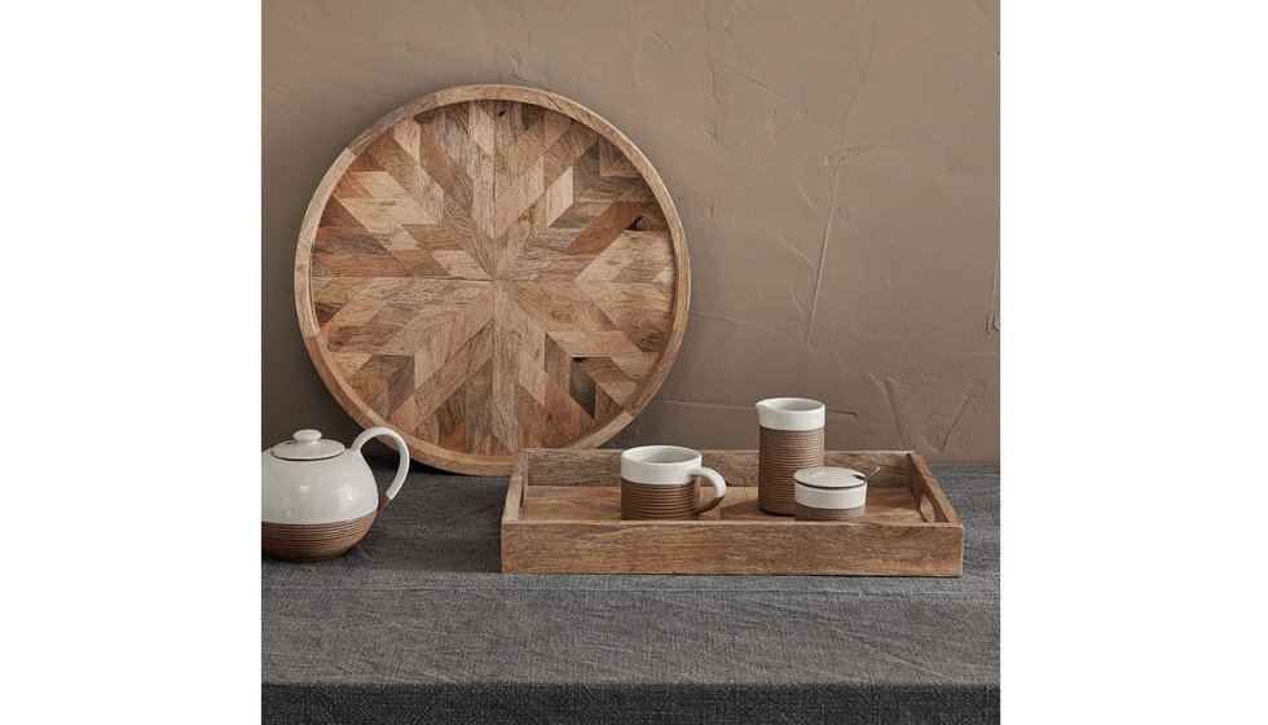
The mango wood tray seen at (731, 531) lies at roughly 1.78m from the camera.
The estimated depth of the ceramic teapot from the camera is 1.79m.
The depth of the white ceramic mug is 1.82m.
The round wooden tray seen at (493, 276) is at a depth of 2.14m.
